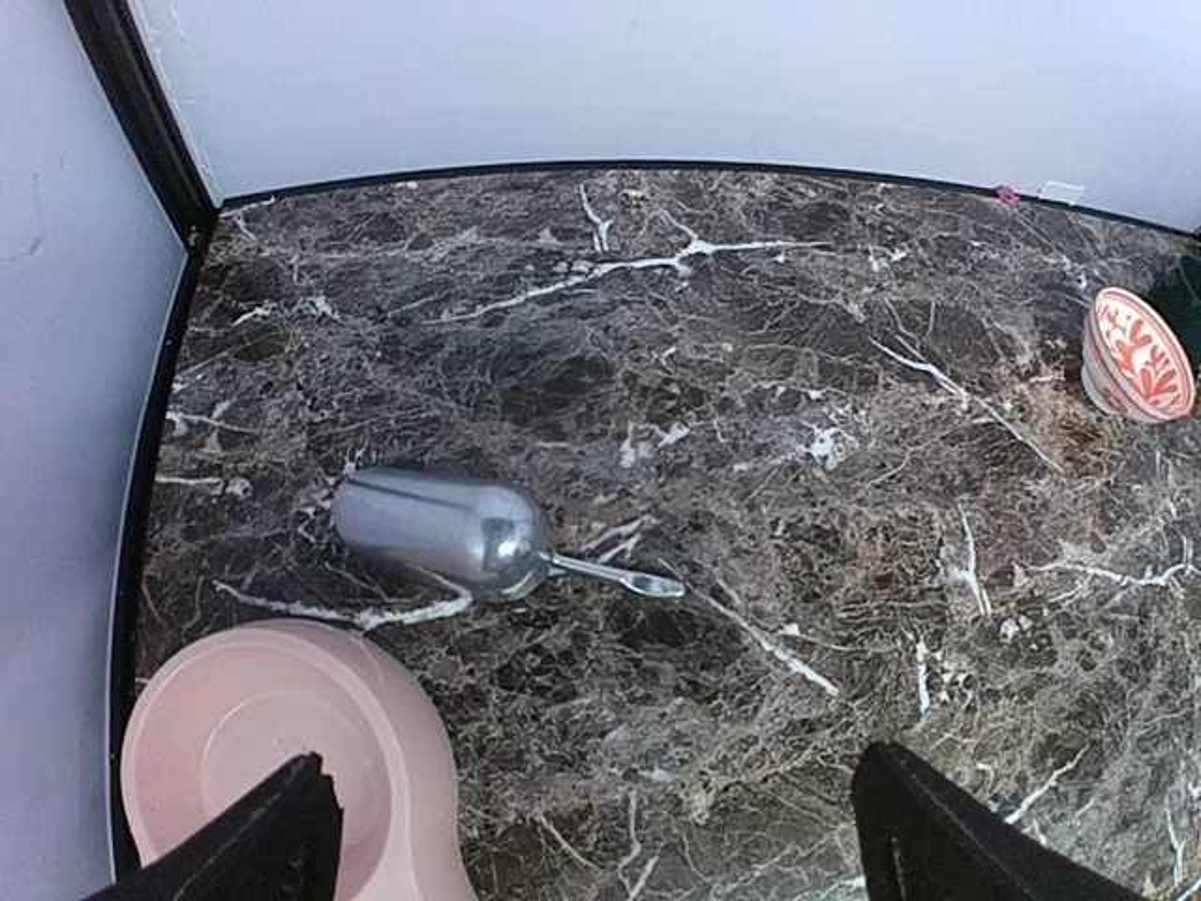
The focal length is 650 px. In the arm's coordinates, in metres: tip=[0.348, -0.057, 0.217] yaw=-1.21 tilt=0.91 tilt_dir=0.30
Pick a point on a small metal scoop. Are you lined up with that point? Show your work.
Small metal scoop: pixel (473, 535)
Where the gripper would land, going straight down: (561, 779)
Error right in the picture ≈ -0.041 m
Error up in the picture ≈ 0.107 m
Picture right, in the arm's axes = (cos(yaw), sin(yaw)) = (cos(-1.21), sin(-1.21)) = (0.353, -0.936)
Picture up, in the arm's axes = (-sin(yaw), cos(yaw)) = (0.936, 0.353)
Move = error right * picture right + error up * picture up = -0.041 * (0.353, -0.936) + 0.107 * (0.936, 0.353) = (0.086, 0.076) m
New position = tip + move = (0.348, -0.057) + (0.086, 0.076) = (0.434, 0.019) m
Distance to move = sqrt(0.086^2 + 0.076^2) = 0.115 m
Lined up (within 0.02 m)? 0.115 >= 0.02, so no
